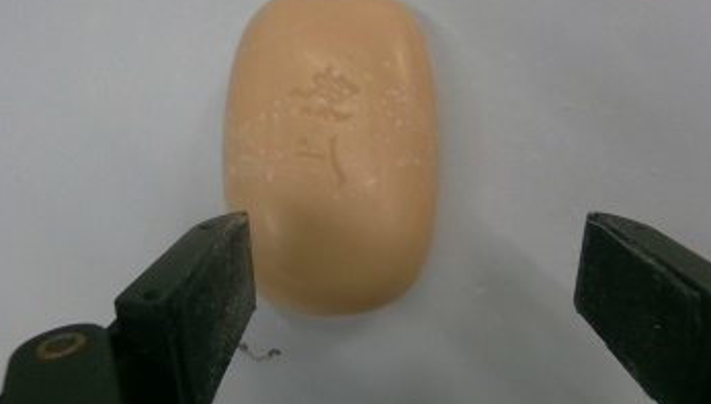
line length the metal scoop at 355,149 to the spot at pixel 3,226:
can't see any metal scoop
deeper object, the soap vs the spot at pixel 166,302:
the soap
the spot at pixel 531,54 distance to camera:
5 inches
